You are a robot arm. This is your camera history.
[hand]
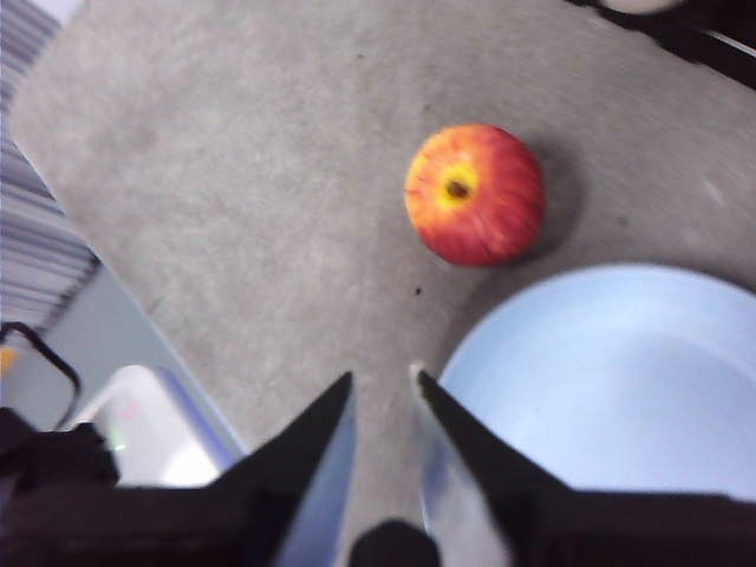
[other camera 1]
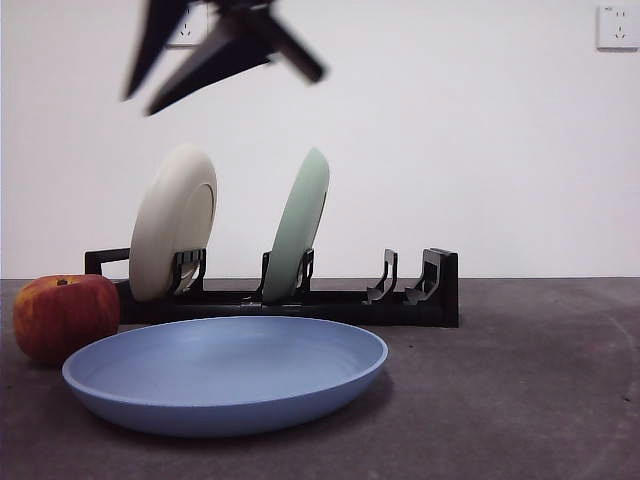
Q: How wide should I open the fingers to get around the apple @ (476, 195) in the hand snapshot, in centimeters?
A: 7.1
